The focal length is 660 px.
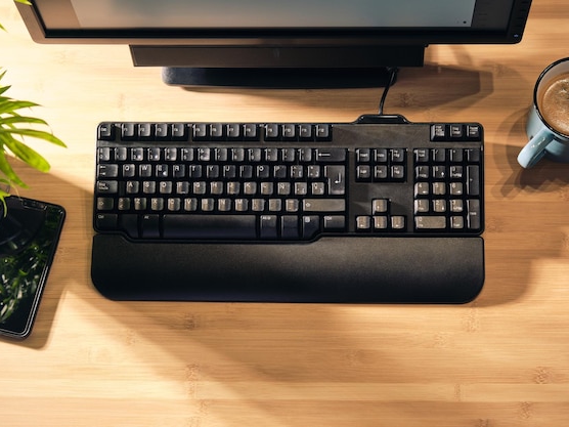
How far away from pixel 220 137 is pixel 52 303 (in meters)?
0.28

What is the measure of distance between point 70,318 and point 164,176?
0.20 m

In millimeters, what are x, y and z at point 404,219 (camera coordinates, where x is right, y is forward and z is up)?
(139, 768, -7)

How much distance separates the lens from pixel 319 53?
0.81 meters

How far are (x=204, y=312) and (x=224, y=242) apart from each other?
9 centimetres

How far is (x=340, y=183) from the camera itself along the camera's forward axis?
0.77 metres

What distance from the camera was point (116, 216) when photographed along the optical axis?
78 cm

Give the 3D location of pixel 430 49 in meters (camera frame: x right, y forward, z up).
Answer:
(0.19, 0.85, 0.21)

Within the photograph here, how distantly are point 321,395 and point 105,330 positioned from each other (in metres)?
0.26

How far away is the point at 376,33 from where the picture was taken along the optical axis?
0.76 m

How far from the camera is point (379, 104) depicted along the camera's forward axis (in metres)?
0.83

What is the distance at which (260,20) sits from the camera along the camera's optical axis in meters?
0.75

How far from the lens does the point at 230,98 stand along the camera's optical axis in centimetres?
84

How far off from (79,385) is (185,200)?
25cm

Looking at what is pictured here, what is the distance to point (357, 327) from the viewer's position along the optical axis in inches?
30.4

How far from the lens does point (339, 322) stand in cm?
77

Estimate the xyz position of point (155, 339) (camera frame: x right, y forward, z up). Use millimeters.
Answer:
(-151, 776, -147)

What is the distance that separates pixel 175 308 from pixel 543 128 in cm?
47
